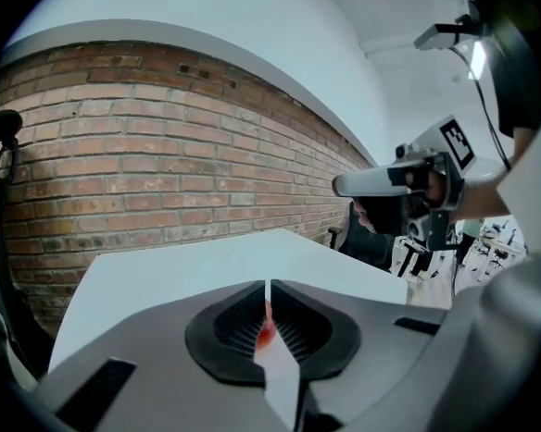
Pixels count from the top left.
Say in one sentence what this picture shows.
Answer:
A wide-angle view from a gripper shows a white table in front of a brick wall, with a person's hand holding another device on the right.
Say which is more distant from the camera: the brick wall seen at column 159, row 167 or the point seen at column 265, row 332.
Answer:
The brick wall.
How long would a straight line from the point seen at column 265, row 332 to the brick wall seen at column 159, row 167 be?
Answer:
Around 0.476m.
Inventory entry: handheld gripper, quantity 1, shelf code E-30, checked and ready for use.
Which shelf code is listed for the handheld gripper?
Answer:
The shelf code listed is E-30.
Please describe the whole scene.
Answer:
A gripper with black jaws is in the foreground, with something reddish visible between them, and a white table lies beyond it. A brick wall fills the left and middle of the background. On the right, a person's hand holds a device with a black-and-white square marker, and there is a dark chair and some clutter farther back.
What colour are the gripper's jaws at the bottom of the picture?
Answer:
Black
